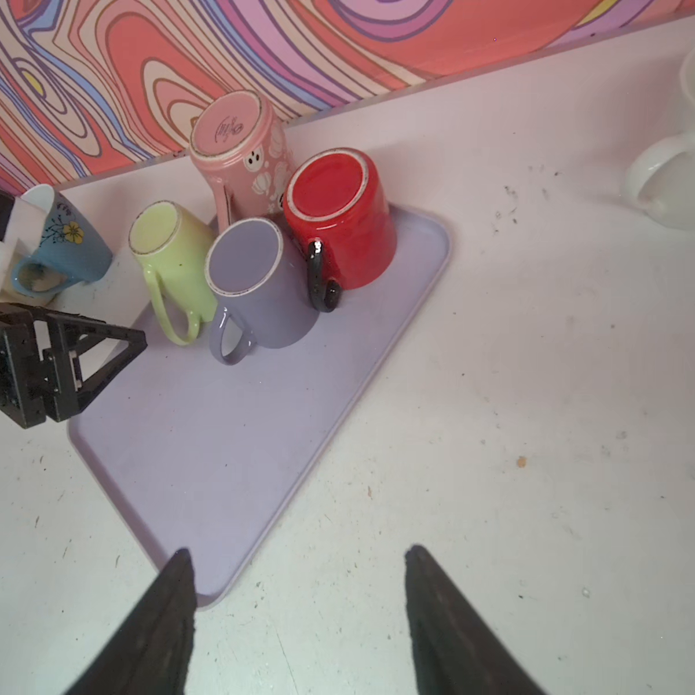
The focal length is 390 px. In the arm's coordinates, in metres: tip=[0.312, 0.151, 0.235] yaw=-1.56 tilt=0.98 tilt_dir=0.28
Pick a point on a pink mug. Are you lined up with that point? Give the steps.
Pink mug: at (240, 151)
Spot straight below the gripper: (401, 555)
Gap right in the image ≈ -0.081 m
Gap up in the image ≈ 0.287 m
Image right, in the arm's axes = (cos(yaw), sin(yaw)) = (cos(-1.56), sin(-1.56)) = (0.011, -1.000)
Image up, in the arm's axes = (-sin(yaw), cos(yaw)) = (1.000, 0.011)
Move = gap right · image right + gap up · image up = -0.081 · (0.011, -1.000) + 0.287 · (1.000, 0.011) = (0.286, 0.084) m
New position = tip + move = (0.312, 0.151) + (0.286, 0.084) = (0.598, 0.235) m
Distance to move = √(0.286² + 0.084²) = 0.298 m
Lined up (within 0.02 m)? 0.298 ≥ 0.02, so no
